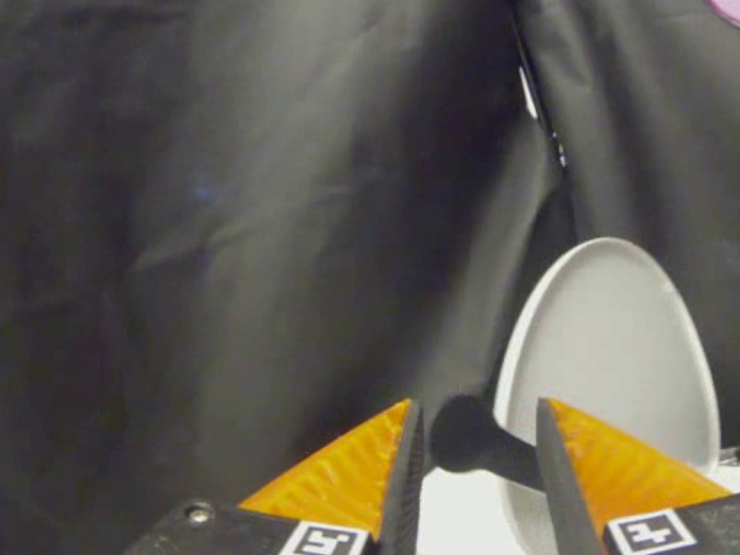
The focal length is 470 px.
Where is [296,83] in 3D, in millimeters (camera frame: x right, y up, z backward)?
(-81, 209, -414)

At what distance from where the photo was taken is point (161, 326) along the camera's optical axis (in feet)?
1.29

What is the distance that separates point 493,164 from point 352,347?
0.30 metres

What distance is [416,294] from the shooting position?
0.51 meters

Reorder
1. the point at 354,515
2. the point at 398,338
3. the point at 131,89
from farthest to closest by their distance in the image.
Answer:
the point at 398,338, the point at 131,89, the point at 354,515

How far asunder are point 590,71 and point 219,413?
0.62 metres

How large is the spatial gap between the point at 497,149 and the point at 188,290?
1.318 ft

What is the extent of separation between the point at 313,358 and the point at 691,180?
0.50 meters

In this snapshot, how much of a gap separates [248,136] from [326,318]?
0.691 ft

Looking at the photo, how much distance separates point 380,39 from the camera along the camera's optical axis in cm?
43.1

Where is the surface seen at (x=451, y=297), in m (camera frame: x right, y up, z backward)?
(0.092, -0.028, -0.536)

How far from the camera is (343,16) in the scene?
1.352ft

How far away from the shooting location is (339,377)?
475 millimetres

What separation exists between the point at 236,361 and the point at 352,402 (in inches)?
5.27

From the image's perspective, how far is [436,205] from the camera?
50.8 cm

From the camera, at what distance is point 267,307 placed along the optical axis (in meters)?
0.43

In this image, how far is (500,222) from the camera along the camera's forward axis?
55.3 cm

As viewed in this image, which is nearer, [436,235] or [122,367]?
[122,367]

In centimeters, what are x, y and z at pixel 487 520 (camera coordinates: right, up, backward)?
(14.3, -43.4, -60.1)

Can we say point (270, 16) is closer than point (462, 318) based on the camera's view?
Yes

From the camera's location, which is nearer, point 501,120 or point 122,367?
point 122,367

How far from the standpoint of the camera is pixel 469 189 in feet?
1.73

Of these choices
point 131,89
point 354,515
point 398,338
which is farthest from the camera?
point 398,338
